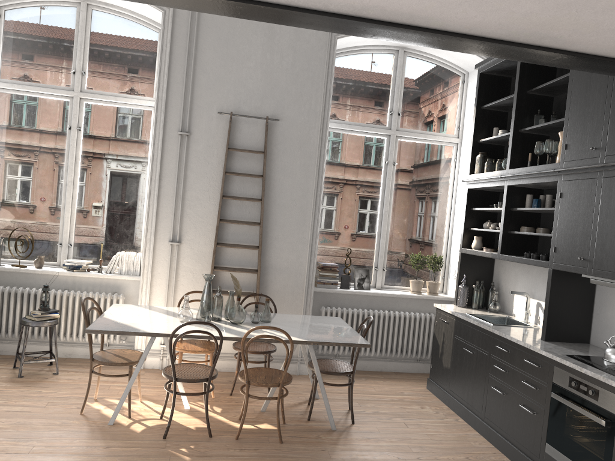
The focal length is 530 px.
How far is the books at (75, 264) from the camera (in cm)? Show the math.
Edges: (63, 263), (86, 265)
Physical span ≈ 25.4 cm
Span in pixels = √((86 - 63)² + (265 - 263)²) = 23 px
Distance = focal length × physical span / span in pixels = 530 × 25.4 / 23 = 585.3 cm
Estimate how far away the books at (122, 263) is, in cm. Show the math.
Edges: (122, 255), (121, 274)
Physical span ≈ 21.4 cm
Span in pixels = √((122 - 121)² + (274 - 255)²) = 19 px
Distance = focal length × physical span / span in pixels = 530 × 21.4 / 19 = 596.9 cm
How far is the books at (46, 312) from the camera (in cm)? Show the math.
Edges: (30, 313), (59, 311)
Physical span ≈ 28.6 cm
Span in pixels = √((59 - 30)² + (313 - 311)²) = 29 px
Distance = focal length × physical span / span in pixels = 530 × 28.6 / 29 = 522.7 cm
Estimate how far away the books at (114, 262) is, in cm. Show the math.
Edges: (119, 251), (108, 273)
Physical span ≈ 27.2 cm
Span in pixels = √((119 - 108)² + (273 - 251)²) = 25 px
Distance = focal length × physical span / span in pixels = 530 × 27.2 / 25 = 576.6 cm
